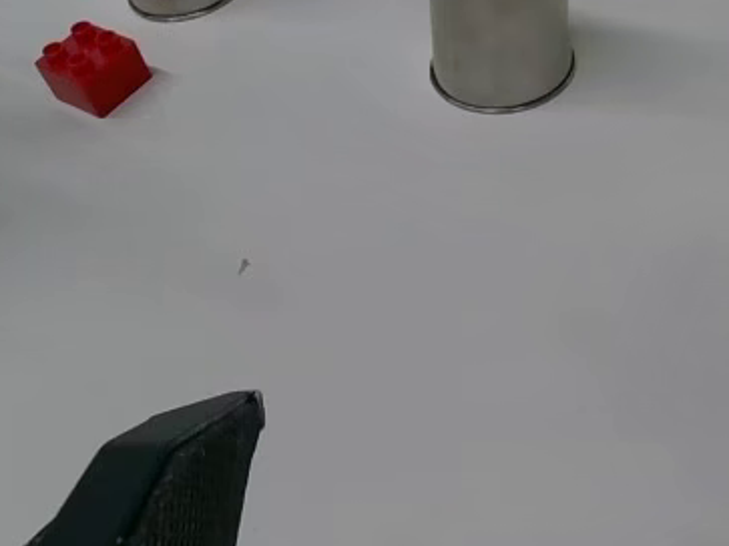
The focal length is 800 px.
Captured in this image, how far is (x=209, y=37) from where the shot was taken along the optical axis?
37.4 cm

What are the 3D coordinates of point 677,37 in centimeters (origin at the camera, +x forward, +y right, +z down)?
(32.5, 13.0, -9.8)

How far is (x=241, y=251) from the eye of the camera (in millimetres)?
288

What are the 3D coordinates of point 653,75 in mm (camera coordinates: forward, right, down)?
(313, 116, -79)

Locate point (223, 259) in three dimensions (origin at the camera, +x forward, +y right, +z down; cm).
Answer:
(28.7, -4.9, -0.4)

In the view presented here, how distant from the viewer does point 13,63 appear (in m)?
0.382

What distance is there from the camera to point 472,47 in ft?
0.987

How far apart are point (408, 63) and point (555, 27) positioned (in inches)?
2.56

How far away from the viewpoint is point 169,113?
34.5 cm

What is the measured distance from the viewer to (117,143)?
13.27 inches

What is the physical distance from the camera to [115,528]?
6.6 centimetres

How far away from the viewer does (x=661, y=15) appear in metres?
0.335

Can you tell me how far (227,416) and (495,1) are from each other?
9.25 inches

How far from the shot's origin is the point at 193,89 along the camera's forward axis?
1.155 feet
